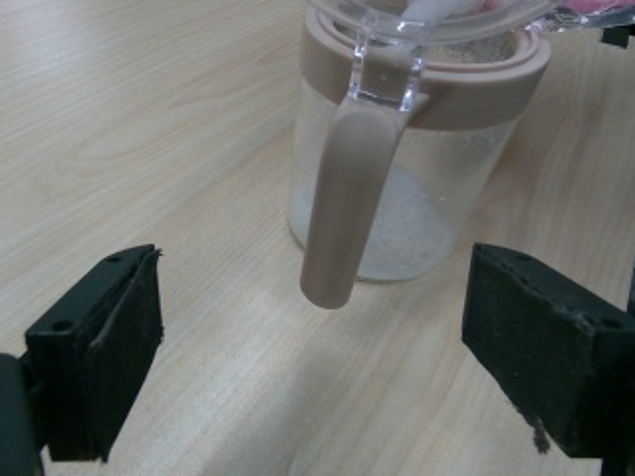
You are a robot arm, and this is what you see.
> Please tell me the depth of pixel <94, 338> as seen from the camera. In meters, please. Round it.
0.07 m
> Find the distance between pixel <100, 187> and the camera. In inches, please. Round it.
8 in
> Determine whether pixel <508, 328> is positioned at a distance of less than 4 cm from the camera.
no
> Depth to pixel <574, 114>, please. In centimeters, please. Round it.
30 cm
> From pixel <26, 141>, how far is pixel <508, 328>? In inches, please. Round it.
10 in
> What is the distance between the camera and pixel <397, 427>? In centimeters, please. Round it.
14 cm
